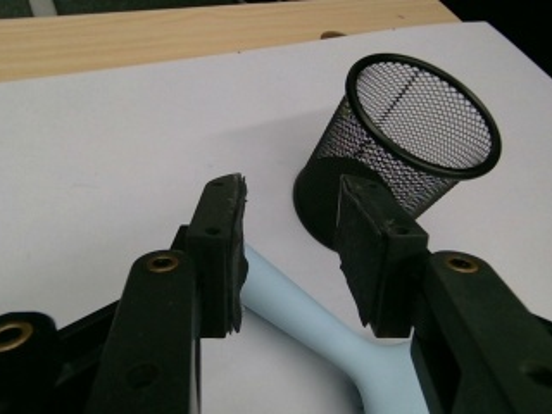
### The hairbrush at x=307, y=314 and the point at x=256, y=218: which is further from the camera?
point at x=256, y=218

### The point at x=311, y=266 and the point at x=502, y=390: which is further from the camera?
point at x=311, y=266

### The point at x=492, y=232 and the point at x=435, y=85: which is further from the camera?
point at x=492, y=232

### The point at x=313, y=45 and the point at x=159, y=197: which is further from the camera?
point at x=313, y=45

